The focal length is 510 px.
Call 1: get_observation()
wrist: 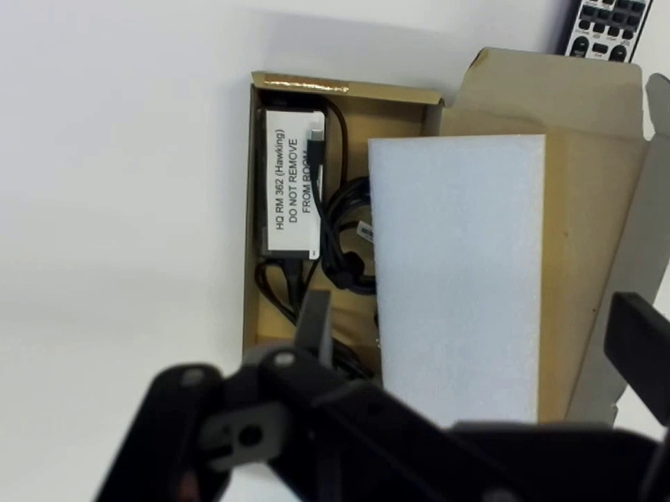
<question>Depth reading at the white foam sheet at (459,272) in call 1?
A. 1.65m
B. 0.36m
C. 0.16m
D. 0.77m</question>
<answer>B. 0.36m</answer>
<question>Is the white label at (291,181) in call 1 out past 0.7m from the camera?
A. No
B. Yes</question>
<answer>A. No</answer>
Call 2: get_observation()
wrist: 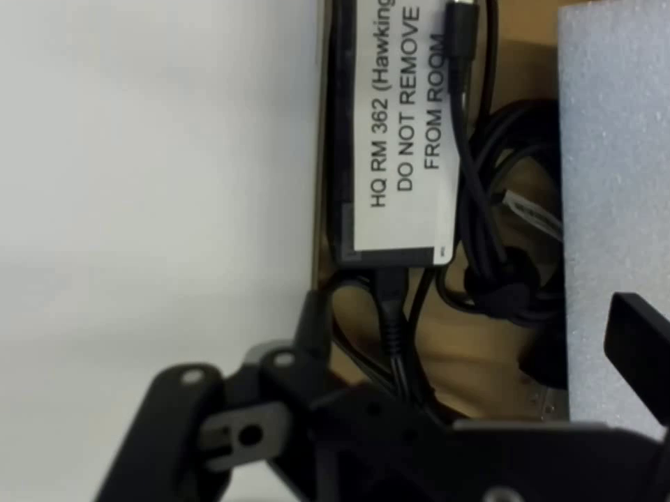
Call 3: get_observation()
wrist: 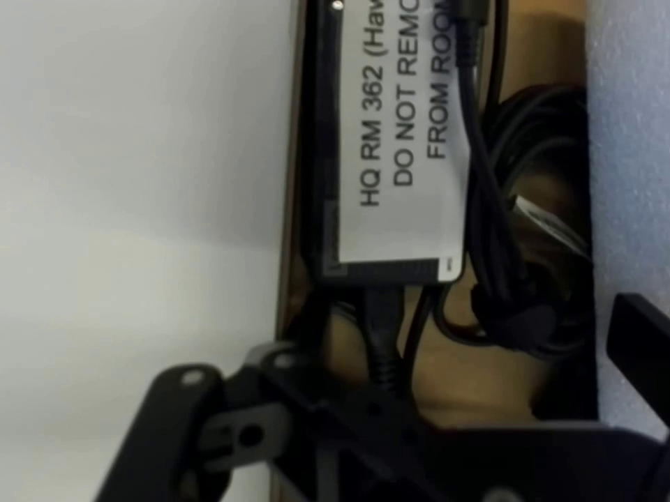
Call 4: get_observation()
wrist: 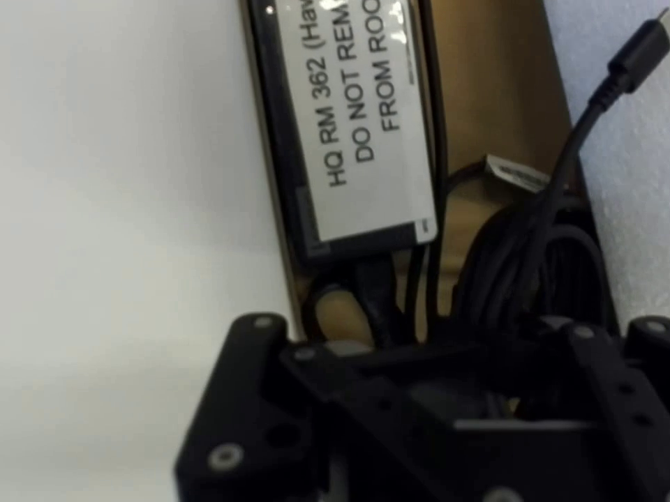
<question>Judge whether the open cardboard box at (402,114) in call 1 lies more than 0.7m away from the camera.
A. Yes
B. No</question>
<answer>B. No</answer>
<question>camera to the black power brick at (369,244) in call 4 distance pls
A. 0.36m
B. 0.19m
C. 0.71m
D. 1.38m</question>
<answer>B. 0.19m</answer>
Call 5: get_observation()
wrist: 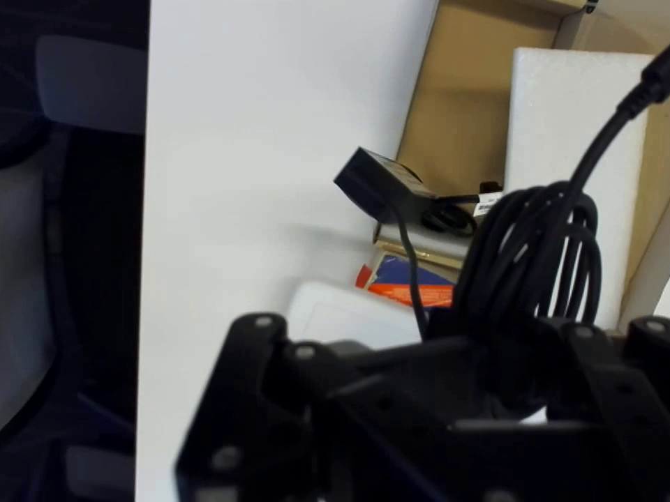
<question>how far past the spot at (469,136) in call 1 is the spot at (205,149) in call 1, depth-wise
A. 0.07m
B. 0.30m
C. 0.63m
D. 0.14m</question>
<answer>A. 0.07m</answer>
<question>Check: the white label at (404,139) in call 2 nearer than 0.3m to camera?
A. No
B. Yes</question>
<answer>B. Yes</answer>
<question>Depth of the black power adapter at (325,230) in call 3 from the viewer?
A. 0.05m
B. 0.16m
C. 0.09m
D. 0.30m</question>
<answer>B. 0.16m</answer>
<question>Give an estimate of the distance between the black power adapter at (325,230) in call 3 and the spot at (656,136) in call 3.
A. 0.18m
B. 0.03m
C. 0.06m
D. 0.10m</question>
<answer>D. 0.10m</answer>
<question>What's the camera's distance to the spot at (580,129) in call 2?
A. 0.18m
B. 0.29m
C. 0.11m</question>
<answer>A. 0.18m</answer>
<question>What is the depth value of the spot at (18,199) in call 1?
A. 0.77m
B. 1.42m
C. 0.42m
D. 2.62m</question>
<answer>C. 0.42m</answer>
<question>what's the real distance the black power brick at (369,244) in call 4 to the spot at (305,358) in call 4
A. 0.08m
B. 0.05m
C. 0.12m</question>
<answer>A. 0.08m</answer>
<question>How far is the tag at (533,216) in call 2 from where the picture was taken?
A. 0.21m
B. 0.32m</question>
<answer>A. 0.21m</answer>
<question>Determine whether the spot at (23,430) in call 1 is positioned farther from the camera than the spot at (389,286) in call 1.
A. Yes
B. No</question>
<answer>A. Yes</answer>
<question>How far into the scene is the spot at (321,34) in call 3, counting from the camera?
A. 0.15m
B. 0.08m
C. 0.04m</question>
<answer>A. 0.15m</answer>
